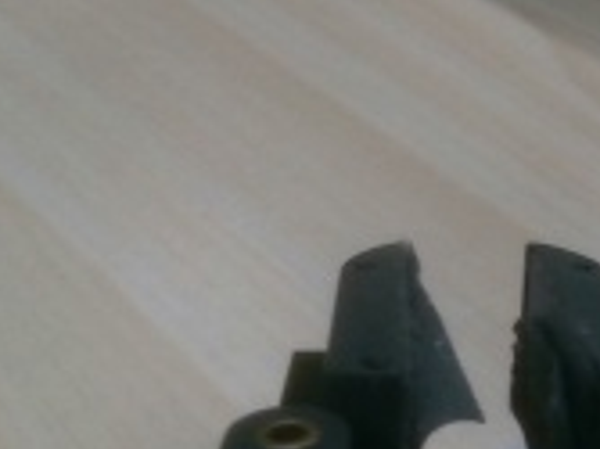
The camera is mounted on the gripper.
[request] Given the surface at [303, 332] and the surface at [393, 70], return the one closer to the camera.
[reply] the surface at [303, 332]
[request] I want to know how far the surface at [70, 396] is from the camera.
[reply] about 17.7 centimeters
[request] Measure how far the surface at [393, 70] and the surface at [206, 70] are from each other.
[reply] about 5.5 centimeters
[request] I want to know how far the surface at [1, 325] is from the camera.
[reply] about 19.0 centimeters
[request] For the surface at [181, 389] and the surface at [80, 195], which is farther from the camera?
[reply] the surface at [80, 195]
